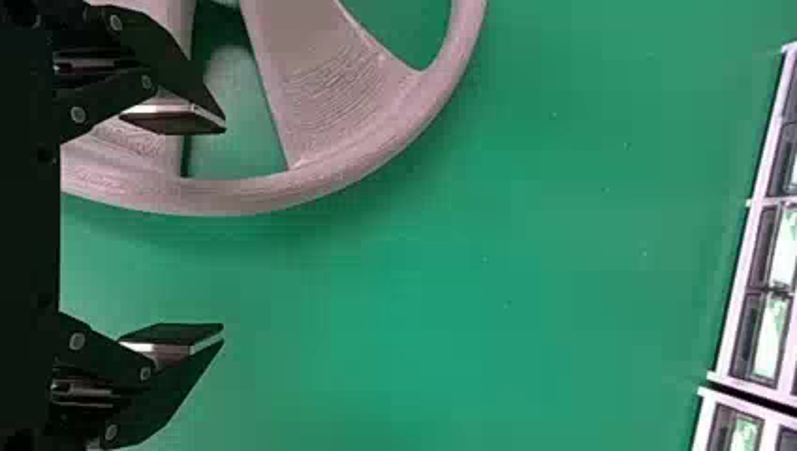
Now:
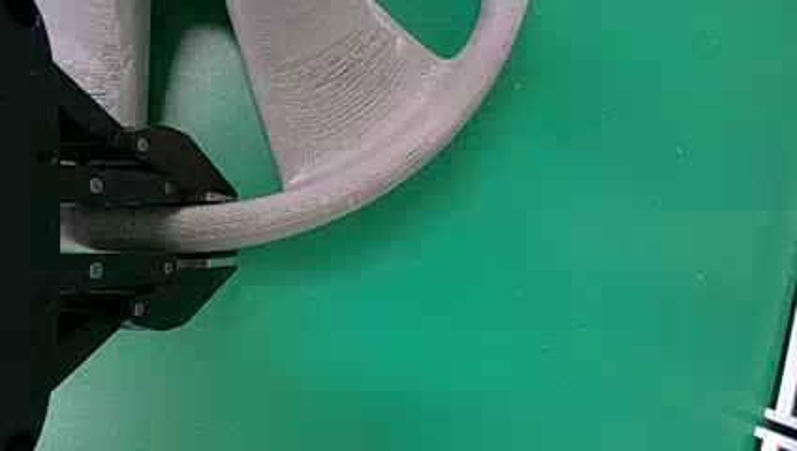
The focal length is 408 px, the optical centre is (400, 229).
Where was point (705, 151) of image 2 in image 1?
[648, 147]
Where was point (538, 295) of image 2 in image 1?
[500, 265]
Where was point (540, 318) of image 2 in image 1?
[502, 284]
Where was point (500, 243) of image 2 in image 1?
[467, 220]
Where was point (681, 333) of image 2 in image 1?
[629, 303]
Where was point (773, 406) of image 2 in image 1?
[714, 369]
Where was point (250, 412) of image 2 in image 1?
[264, 348]
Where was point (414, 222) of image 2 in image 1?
[394, 201]
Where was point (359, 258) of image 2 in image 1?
[350, 229]
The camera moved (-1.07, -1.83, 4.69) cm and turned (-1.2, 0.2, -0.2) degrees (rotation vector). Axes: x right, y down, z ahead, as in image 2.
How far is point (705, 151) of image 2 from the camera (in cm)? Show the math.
Same point in image 1: (648, 147)
Lens distortion: small
Corrected for the turn = (648, 147) rotated by (1.2, -0.2, 0.2) degrees = (647, 139)
Parallax in x = 647 - 705 = -58 px
Pixels from centre = 647 - 400 = 247 px
Depth = (focal length × move right - pixels from centre × move ahead) / parallax = (408 × (-1.07) - 247 × 4.69) / (-58) = (-436.56 - 1158.43) / (-58) = -1594.99 / (-58) = 27.5 cm
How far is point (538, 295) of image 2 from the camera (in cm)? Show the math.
Same point in image 1: (500, 265)
Lens distortion: small
Corrected for the turn = (500, 265) rotated by (1.2, -0.2, 0.2) degrees = (498, 257)
Parallax in x = 498 - 538 = -40 px
Pixels from centre = 498 - 400 = 98 px
Depth = (focal length × move right - pixels from centre × move ahead) / parallax = (408 × (-1.07) - 98 × 4.69) / (-40) = (-436.56 - 459.62) / (-40) = -896.18 / (-40) = 22.4 cm
